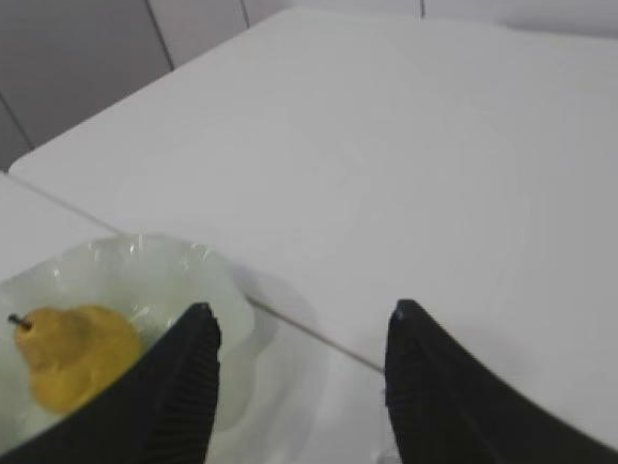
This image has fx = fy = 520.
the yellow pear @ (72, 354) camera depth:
13 in
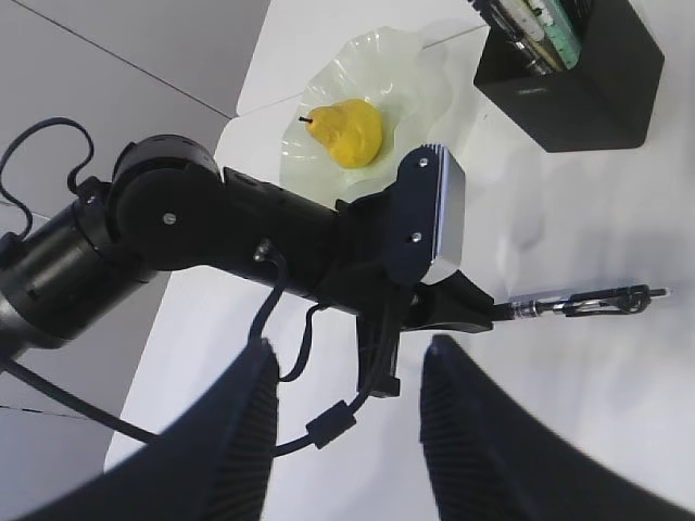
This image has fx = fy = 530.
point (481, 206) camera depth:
18 in
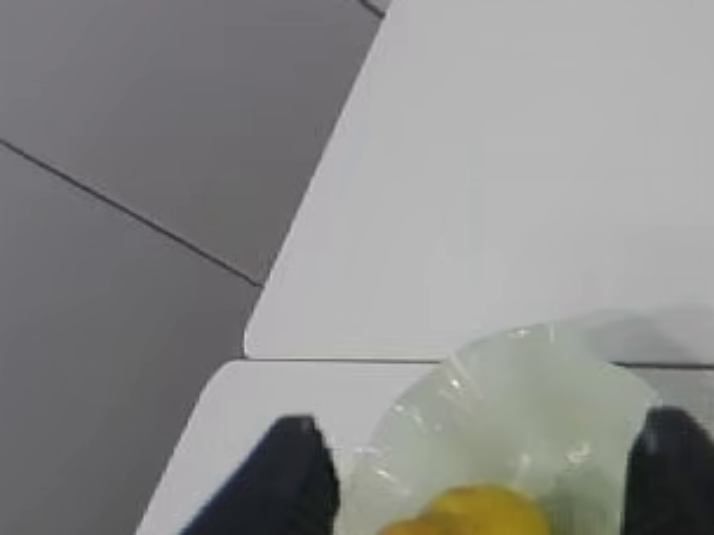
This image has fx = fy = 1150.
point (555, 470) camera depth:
22 in
